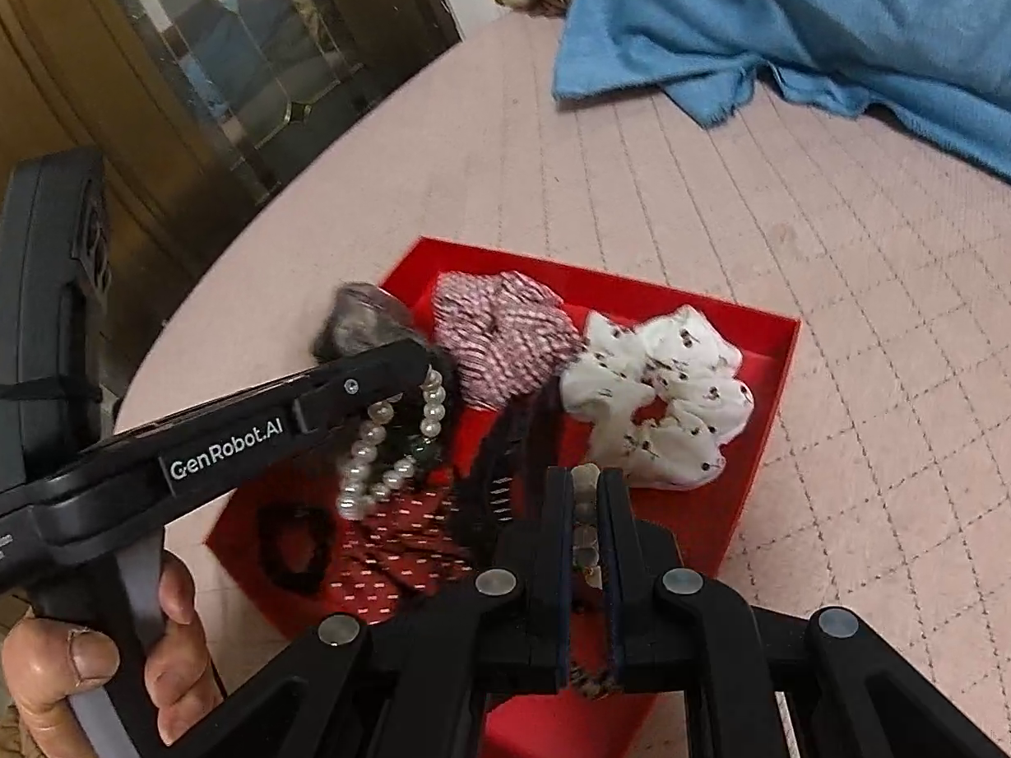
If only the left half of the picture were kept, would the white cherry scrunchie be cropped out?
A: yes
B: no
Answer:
A
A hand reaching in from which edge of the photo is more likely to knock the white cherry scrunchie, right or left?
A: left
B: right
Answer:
B
